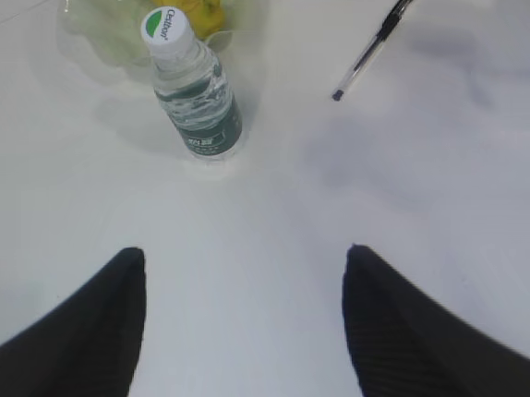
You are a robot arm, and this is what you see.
Question: Viewed from the camera, which direction does the pen at (x=393, y=18) move if it trades places with the bottle at (x=192, y=88): left or right?
Answer: Left

Question: If you number the objects in this photo along a horizontal line so that the pen at (x=393, y=18) gets a larger number than the bottle at (x=192, y=88), do you start counting from the right or left?
Answer: Left

